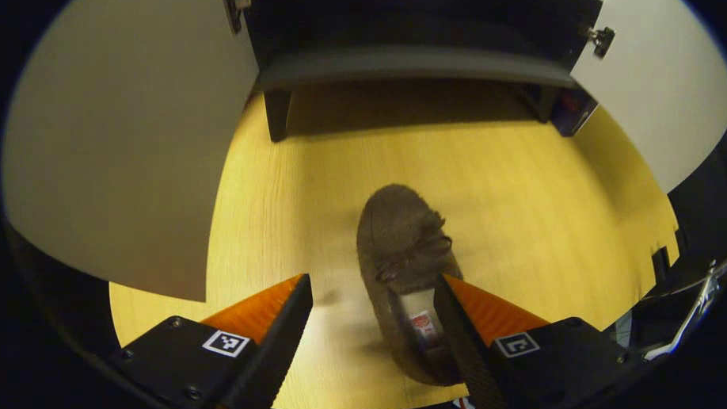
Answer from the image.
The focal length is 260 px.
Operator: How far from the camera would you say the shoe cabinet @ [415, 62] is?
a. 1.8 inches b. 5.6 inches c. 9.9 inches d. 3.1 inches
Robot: c. 9.9 inches
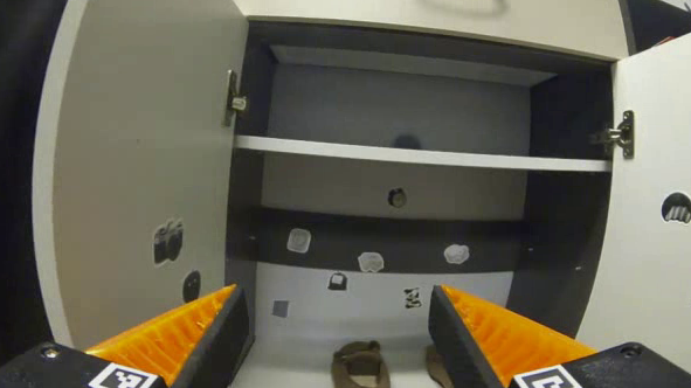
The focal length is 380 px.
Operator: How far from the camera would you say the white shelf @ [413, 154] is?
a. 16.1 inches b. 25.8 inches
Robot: a. 16.1 inches
